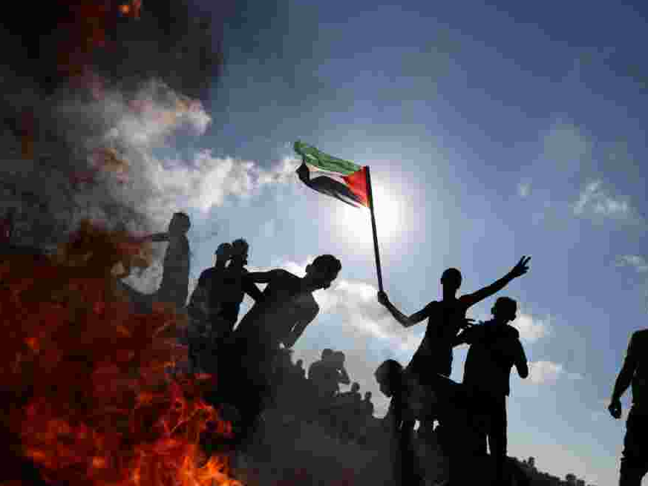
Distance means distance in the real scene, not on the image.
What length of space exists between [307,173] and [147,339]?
5.67 m

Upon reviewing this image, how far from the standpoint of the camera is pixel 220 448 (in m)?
5.20

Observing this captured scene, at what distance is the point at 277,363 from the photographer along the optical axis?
6140 mm

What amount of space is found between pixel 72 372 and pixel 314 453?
5684 mm

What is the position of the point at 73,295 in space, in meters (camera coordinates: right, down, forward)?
(-2.18, 0.46, 4.03)

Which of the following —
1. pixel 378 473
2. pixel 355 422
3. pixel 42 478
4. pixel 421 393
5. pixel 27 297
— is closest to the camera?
pixel 42 478

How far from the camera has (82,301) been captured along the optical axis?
402 cm

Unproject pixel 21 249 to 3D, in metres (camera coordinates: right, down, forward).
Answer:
(-3.94, 0.09, 6.06)

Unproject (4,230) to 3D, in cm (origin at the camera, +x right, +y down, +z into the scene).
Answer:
(-426, -17, 620)

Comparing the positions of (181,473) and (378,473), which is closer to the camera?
(181,473)

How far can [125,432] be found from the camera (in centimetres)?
380

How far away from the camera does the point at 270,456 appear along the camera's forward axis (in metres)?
7.06

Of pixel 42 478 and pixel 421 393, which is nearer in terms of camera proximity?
pixel 42 478

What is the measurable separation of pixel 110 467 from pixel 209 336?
7.91 ft

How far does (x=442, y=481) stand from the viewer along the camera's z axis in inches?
201

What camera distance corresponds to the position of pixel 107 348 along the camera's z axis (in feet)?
12.9

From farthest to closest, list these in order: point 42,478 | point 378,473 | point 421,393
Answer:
point 378,473 → point 421,393 → point 42,478

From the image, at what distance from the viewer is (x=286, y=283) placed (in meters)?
6.15

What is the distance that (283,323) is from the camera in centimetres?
611

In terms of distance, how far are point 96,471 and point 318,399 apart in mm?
8760

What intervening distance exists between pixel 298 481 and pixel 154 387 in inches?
127

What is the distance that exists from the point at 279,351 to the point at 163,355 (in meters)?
1.95
